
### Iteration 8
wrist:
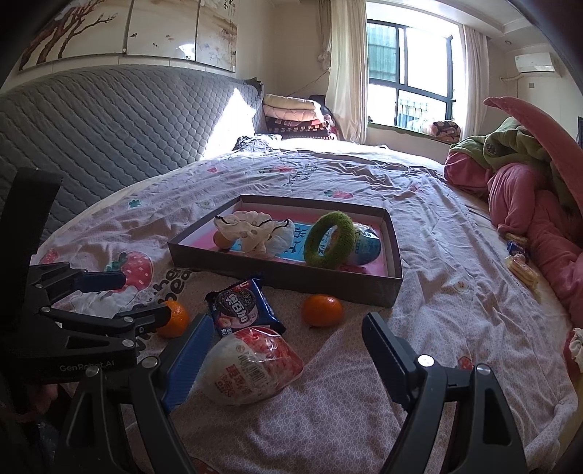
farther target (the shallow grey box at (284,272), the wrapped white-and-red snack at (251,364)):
the shallow grey box
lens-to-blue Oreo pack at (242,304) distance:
20.5 centimeters

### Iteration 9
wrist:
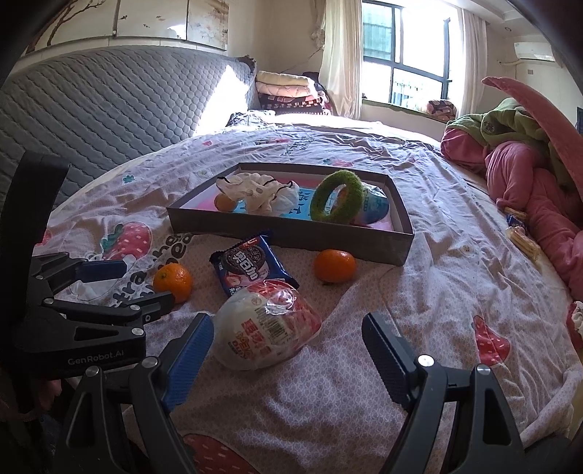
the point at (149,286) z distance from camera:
20.0 centimeters
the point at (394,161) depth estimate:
55.0 centimeters

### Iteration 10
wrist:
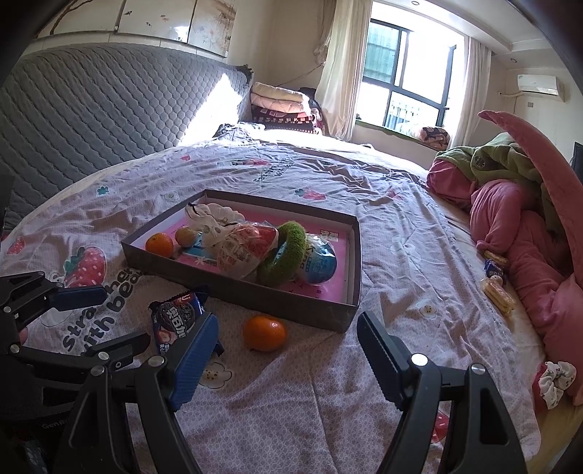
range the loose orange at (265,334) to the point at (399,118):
372.1 centimeters
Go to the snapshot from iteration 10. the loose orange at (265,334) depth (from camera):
17.8 centimeters
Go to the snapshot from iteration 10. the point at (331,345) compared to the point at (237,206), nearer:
the point at (331,345)
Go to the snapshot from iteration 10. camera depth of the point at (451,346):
20.5 centimeters
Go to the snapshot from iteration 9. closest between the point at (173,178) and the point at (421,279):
the point at (421,279)
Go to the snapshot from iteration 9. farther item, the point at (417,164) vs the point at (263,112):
the point at (263,112)
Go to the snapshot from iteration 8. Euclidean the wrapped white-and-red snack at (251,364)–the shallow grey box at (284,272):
12.2 centimeters
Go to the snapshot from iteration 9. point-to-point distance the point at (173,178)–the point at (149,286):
32.1 centimeters
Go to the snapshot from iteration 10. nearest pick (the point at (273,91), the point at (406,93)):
the point at (273,91)
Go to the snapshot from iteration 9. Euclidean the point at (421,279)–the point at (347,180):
13.2 centimeters
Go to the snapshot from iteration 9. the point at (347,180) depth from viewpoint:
23.3 centimeters
